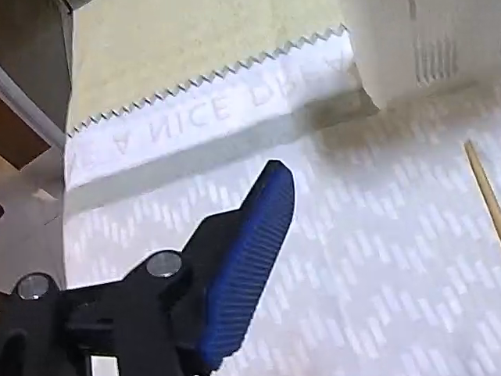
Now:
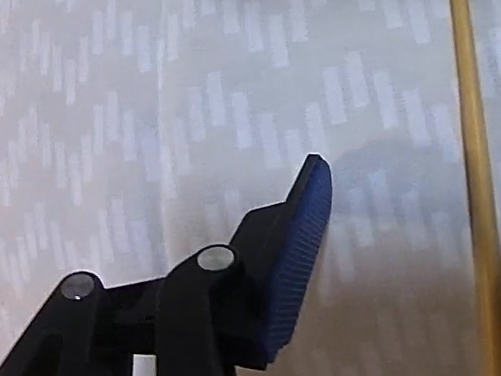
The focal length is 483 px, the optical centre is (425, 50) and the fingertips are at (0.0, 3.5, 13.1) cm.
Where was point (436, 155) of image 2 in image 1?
[485, 241]
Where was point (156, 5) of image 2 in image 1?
[308, 202]
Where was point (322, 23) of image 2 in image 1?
[410, 194]
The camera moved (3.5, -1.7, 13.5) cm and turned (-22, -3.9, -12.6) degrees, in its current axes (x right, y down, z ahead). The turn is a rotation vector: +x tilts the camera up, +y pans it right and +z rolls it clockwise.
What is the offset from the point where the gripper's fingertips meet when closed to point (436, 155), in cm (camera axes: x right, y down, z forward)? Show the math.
In image 1: (485, 241)
Lens distortion: too large to triangulate
Depth ~ 13.0 cm
Right of the camera = (x - centre x) * depth / focal length = (436 - 425) * 13.0 / 483 = 0.3 cm
Down from the camera = (y - centre y) * depth / focal length = (155 - 50) * 13.0 / 483 = 2.8 cm
From the fingertips = (right, down, depth) - fingertips = (0.3, 2.8, 13.0) - (0.0, 3.5, 13.1) = (0.3, -0.7, -0.1) cm
Would the fingertips close on that exact spot? yes
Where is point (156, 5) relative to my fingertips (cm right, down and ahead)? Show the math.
In image 1: (308, 202)
Lens distortion: too large to triangulate
Depth ~ 14.3 cm
Right of the camera ~ -9.0 cm
Down from the camera ~ -1.5 cm
From the fingertips = (right, down, depth) - fingertips = (-9.0, -1.5, 14.3) - (0.0, 3.5, 13.1) = (-9.0, -5.0, 1.2) cm
Would the fingertips close on that exact spot? no
